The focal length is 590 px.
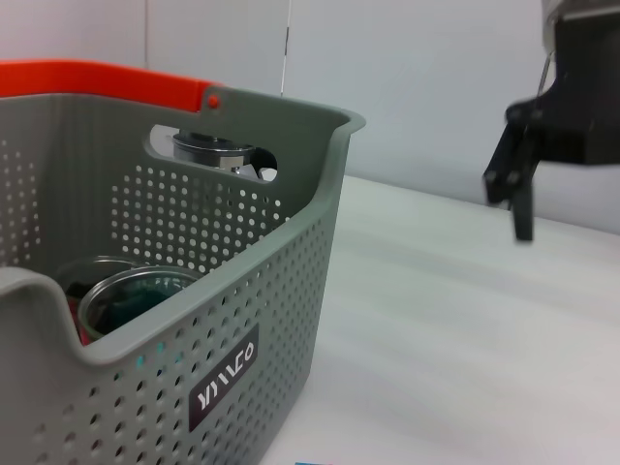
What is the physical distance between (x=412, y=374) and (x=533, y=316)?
0.586ft

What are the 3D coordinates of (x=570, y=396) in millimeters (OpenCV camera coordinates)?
(199, 120, 447)

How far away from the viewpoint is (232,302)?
24.3 centimetres

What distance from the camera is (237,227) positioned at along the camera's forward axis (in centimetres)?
44.4

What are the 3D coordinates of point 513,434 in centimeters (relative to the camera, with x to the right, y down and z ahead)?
(14.1, 13.3, 39.9)

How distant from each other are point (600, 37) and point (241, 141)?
232mm

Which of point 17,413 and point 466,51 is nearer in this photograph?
point 17,413

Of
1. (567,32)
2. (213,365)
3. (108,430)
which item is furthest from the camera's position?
(567,32)

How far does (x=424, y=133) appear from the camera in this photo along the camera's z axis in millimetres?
893

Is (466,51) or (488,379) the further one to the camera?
(466,51)

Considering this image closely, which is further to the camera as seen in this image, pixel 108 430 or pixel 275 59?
pixel 275 59

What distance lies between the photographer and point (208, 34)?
94.2cm

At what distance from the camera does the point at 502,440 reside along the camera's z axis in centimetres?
39.2

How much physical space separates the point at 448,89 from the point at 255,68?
0.301 m

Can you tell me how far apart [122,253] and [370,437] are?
24.7cm

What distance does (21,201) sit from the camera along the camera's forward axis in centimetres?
43.8

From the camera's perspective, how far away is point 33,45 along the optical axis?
1.553ft

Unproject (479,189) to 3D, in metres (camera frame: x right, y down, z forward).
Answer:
(0.263, -0.071, 0.889)

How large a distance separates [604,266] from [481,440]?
0.404 meters

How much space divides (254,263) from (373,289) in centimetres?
35.2

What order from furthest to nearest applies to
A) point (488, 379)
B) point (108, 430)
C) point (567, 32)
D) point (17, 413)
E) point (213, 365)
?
point (488, 379) > point (567, 32) > point (213, 365) > point (108, 430) > point (17, 413)

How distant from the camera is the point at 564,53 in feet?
0.992

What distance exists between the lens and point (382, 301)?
55.3 centimetres
